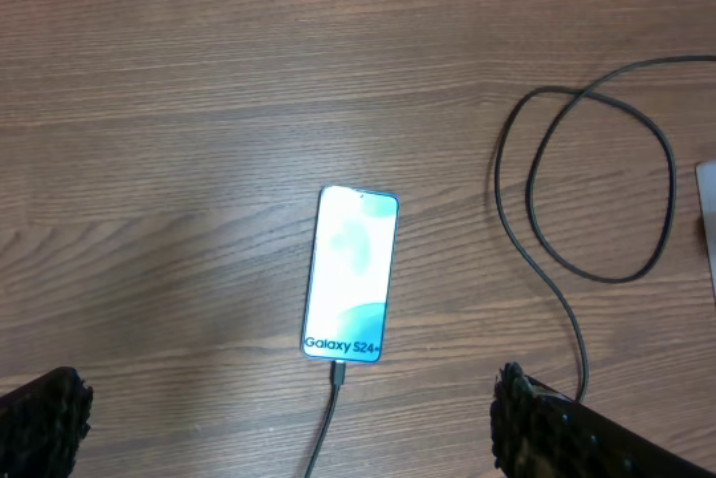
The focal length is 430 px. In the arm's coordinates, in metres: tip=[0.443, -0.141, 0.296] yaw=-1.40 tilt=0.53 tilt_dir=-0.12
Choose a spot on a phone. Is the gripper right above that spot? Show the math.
Phone: at (357, 213)
Where the gripper would land: (237, 292)
Gap right in the picture ~ 0.108 m
Gap up in the picture ~ 0.074 m
Picture right, in the arm's axes = (cos(yaw), sin(yaw)) = (cos(-1.40), sin(-1.40)) = (0.170, -0.985)
Picture up, in the arm's axes = (-sin(yaw), cos(yaw)) = (0.985, 0.170)
Move = gap right * picture right + gap up * picture up = 0.108 * (0.170, -0.985) + 0.074 * (0.985, 0.170) = (0.091, -0.094) m
New position = tip + move = (0.443, -0.141) + (0.091, -0.094) = (0.534, -0.235) m
Length of the move = sqrt(0.091**2 + (-0.094)**2) = 0.131 m
Lined up (within 0.02 m)? 0.131 >= 0.02, so no
